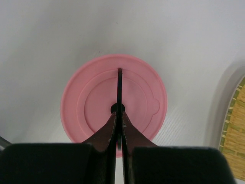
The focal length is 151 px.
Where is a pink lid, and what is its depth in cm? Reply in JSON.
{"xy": [95, 111], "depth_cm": 16.5}
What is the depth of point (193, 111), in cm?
28.2
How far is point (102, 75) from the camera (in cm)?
15.5
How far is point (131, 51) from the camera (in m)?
0.272
